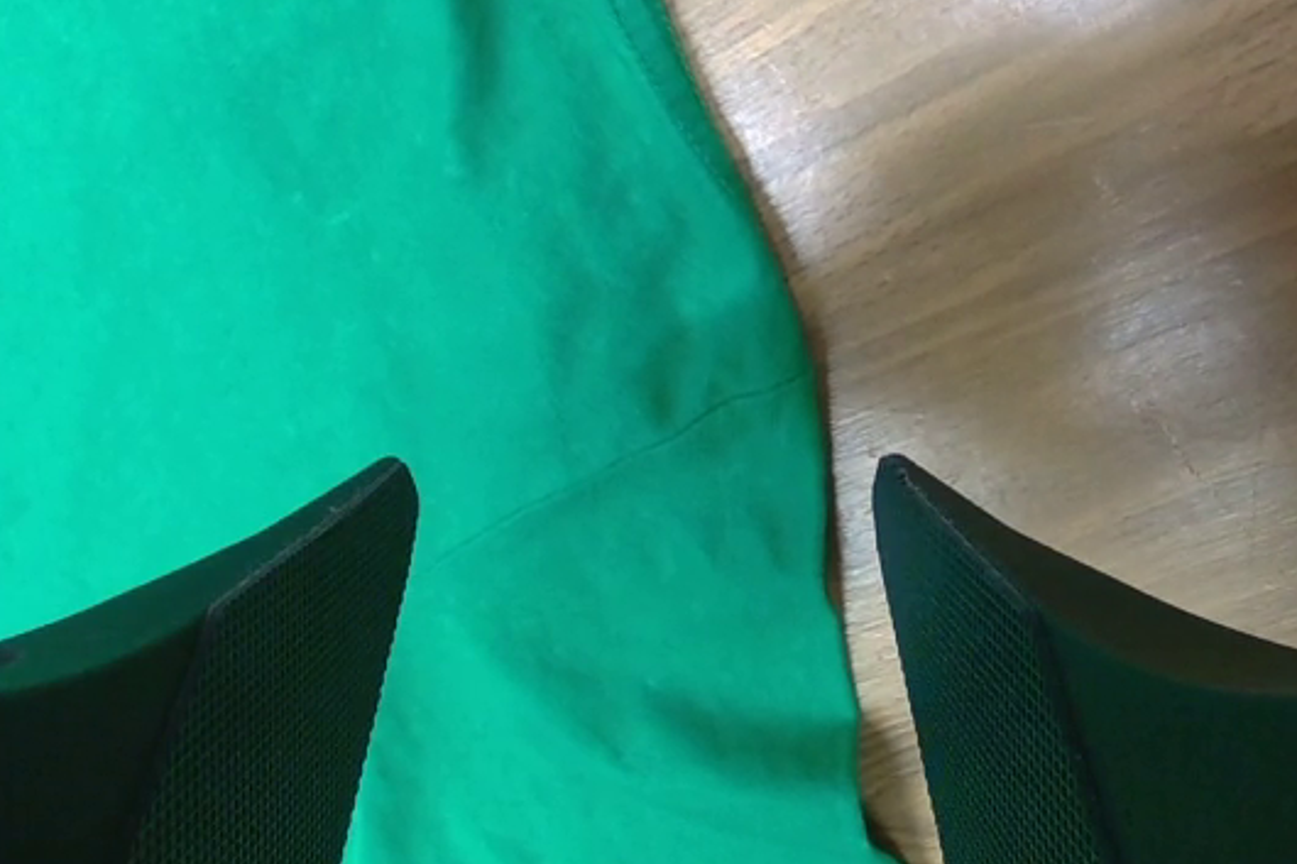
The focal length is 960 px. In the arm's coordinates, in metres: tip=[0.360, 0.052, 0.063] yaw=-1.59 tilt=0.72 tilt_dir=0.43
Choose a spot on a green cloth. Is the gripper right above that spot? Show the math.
Green cloth: pixel (309, 160)
Where the gripper would land: (733, 399)
Offset right in the picture ≈ -0.097 m
Offset up in the picture ≈ 0.047 m
Picture right, in the arm's axes = (cos(yaw), sin(yaw)) = (cos(-1.59), sin(-1.59)) = (-0.019, -1.000)
Picture up, in the arm's axes = (-sin(yaw), cos(yaw)) = (1.000, -0.019)
Move = offset right × picture right + offset up × picture up = -0.097 × (-0.019, -1.000) + 0.047 × (1.000, -0.019) = (0.049, 0.096) m
Goal = tip + move = (0.360, 0.052) + (0.049, 0.096) = (0.409, 0.148) m
Distance to move = √(0.049² + 0.096²) = 0.108 m
Lined up (within 0.02 m)? 0.108 ≥ 0.02, so no
